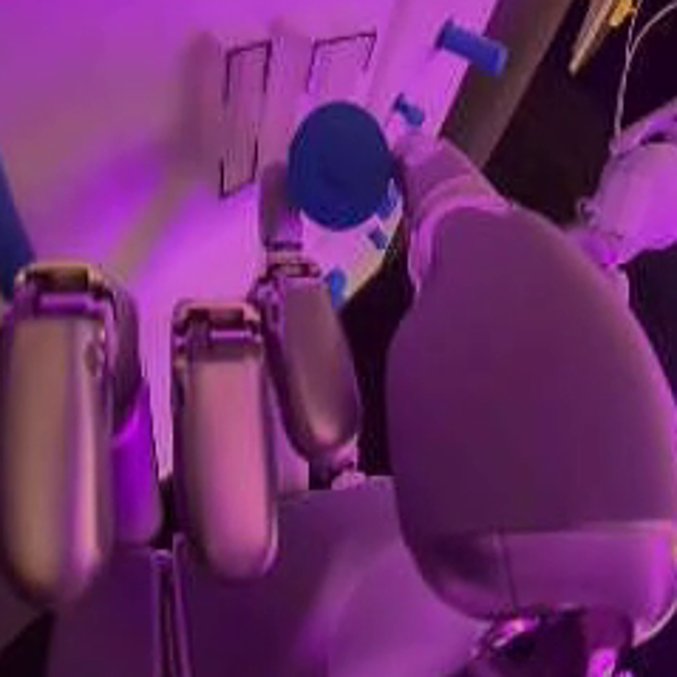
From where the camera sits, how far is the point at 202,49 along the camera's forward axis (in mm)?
109

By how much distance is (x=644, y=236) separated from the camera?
285mm

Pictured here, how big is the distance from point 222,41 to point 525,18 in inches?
16.38

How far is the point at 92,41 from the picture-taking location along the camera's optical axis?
7.8 cm

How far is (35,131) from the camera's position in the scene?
0.082 meters

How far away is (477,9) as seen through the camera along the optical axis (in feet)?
0.774

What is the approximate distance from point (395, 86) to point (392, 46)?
33mm

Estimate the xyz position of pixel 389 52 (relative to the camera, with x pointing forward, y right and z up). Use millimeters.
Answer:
(190, 28, 132)

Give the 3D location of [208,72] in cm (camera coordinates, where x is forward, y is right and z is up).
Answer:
(11.4, -4.7, 7.3)

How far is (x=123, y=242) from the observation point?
0.446 ft

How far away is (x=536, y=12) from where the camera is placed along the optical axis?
36.1cm

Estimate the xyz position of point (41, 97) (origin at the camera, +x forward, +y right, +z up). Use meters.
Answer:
(0.077, -0.084, 0.049)

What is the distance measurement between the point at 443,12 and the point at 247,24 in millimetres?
158

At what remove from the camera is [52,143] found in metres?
0.088

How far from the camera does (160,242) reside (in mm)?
154

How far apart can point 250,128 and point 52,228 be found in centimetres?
7.9
